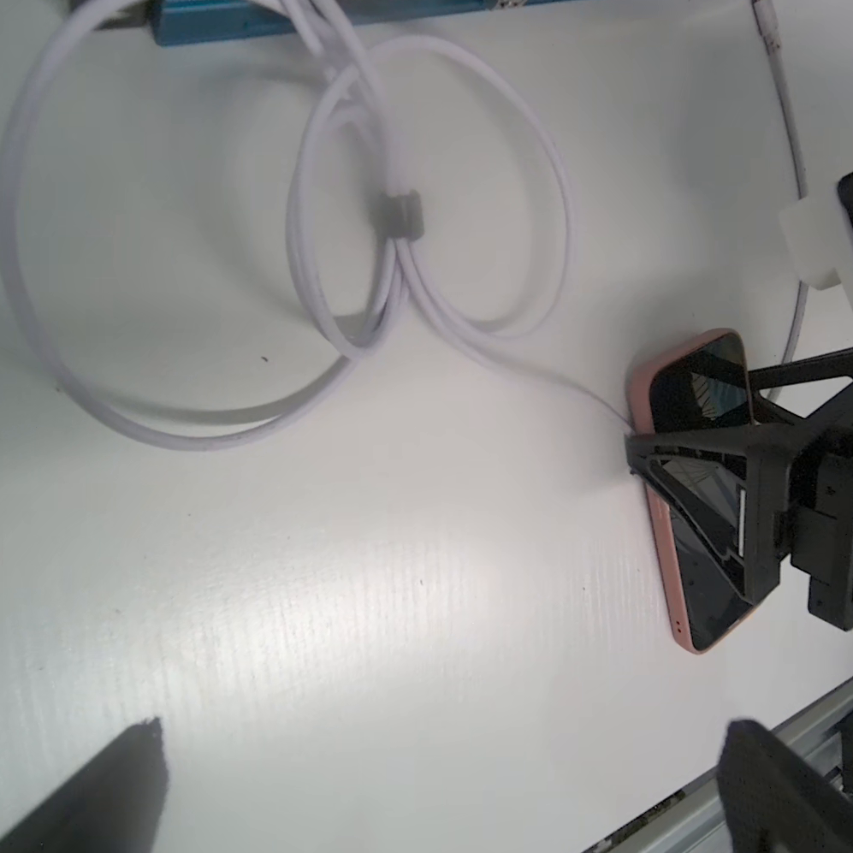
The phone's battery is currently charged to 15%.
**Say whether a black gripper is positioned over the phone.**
Yes, it is.

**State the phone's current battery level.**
The phone's battery is at 15%.

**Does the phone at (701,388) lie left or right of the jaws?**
right

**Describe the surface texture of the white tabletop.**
It has a faint, streaky wood-grain texture with a slight sheen.

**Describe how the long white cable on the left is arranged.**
It is coiled into loose loops and held together by a small grey clip or tie.

